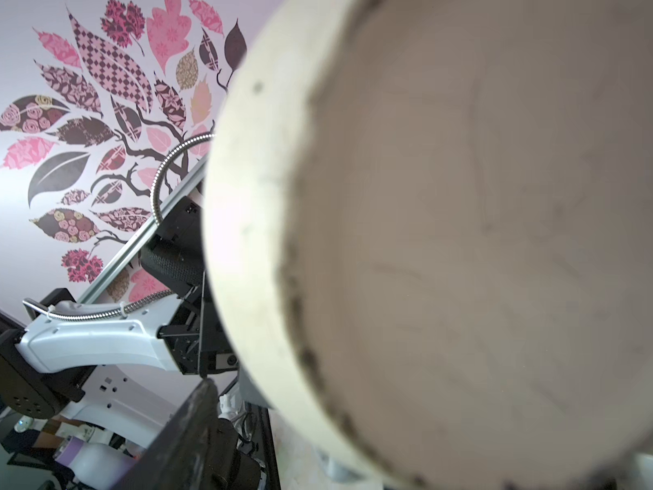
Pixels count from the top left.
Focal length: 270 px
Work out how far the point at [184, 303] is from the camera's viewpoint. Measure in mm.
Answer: Approx. 249 millimetres.
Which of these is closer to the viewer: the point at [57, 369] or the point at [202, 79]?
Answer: The point at [57, 369].
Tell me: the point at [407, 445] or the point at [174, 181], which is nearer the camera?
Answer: The point at [407, 445].
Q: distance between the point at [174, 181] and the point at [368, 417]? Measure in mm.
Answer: Approx. 671 millimetres.
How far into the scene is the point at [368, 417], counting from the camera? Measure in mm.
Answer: Approx. 85 millimetres.
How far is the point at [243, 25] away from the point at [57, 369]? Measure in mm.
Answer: Approx. 682 millimetres.
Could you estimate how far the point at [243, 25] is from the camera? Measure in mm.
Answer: Approx. 582 millimetres.
